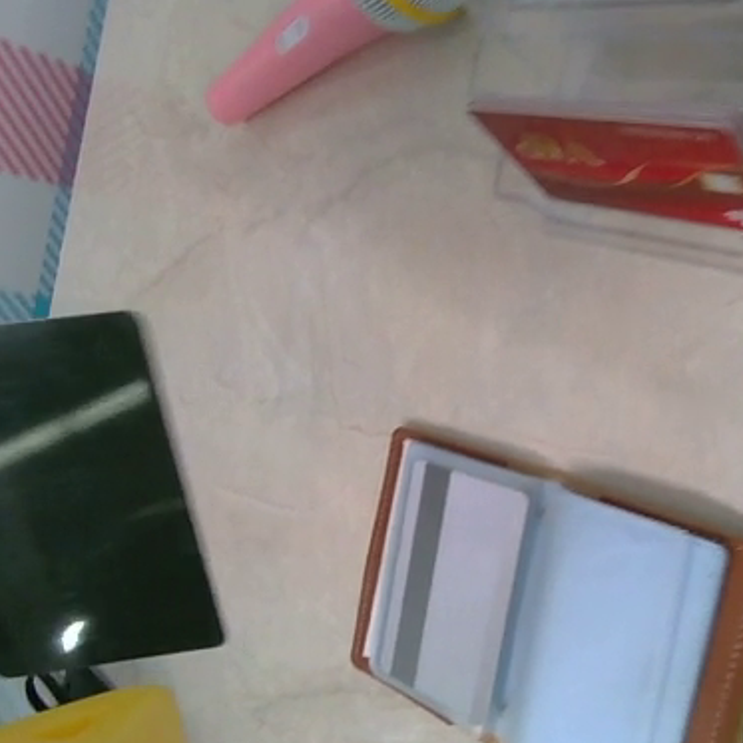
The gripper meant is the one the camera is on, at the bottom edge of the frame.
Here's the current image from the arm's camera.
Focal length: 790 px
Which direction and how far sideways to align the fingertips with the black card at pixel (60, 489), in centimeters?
8.4 centimeters to the left.
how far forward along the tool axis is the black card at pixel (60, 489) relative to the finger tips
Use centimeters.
Approx. 7.0 centimeters.
